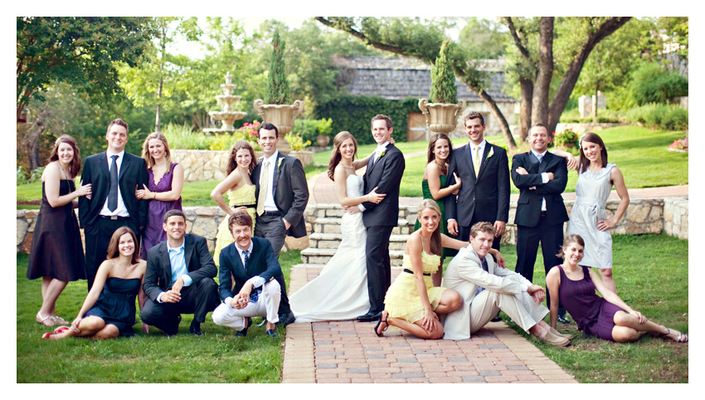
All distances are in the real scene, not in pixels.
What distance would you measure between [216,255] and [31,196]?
5.91 m

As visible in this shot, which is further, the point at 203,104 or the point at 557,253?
the point at 203,104

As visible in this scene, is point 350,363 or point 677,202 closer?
point 350,363

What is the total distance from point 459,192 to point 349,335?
1.55 meters

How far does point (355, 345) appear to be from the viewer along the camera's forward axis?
4629 mm

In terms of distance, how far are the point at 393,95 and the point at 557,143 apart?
44.6 feet

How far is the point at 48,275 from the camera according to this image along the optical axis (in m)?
5.29

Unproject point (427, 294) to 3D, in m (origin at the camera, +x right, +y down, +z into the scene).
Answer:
(0.57, 0.72, 4.84)

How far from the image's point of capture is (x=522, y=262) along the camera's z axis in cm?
545

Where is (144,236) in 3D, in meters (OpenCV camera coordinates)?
(-1.76, 0.31, 5.40)

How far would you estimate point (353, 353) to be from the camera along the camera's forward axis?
14.5 feet

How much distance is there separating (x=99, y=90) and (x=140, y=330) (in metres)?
4.83

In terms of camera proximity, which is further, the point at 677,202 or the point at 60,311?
the point at 677,202

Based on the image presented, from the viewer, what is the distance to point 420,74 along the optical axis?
28922 millimetres

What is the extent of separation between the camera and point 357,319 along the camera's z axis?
5391 mm

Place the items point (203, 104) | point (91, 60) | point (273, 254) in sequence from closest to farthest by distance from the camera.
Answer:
point (273, 254) < point (91, 60) < point (203, 104)

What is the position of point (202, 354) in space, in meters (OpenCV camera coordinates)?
(-1.05, 1.08, 4.46)

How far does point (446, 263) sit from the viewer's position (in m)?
7.93

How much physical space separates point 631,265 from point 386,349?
4371 mm

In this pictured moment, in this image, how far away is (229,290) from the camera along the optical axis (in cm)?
495

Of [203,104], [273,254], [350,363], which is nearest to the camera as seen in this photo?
[350,363]

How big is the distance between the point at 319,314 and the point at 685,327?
2.93m

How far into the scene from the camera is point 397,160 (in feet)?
17.3
